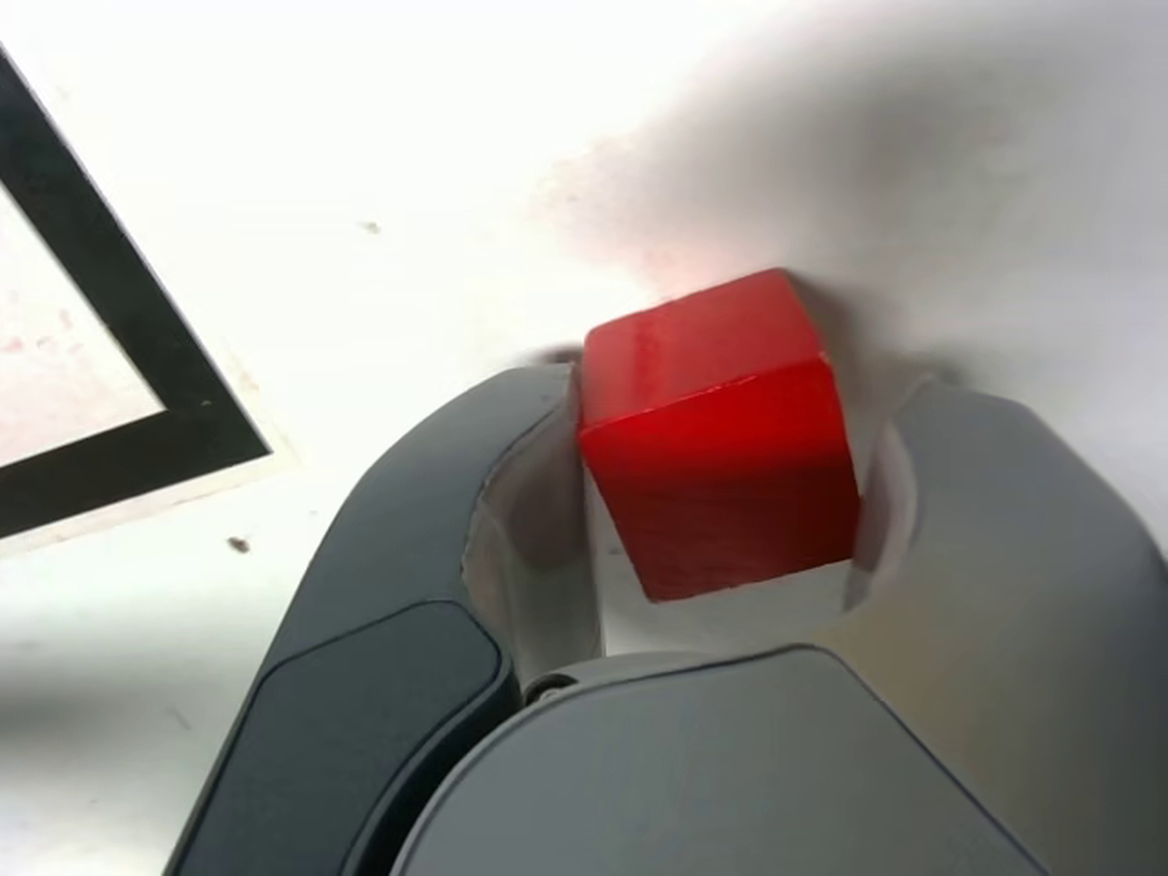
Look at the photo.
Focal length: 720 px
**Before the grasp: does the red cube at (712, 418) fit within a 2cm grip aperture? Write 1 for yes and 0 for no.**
0

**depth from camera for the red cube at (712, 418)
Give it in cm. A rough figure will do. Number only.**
11

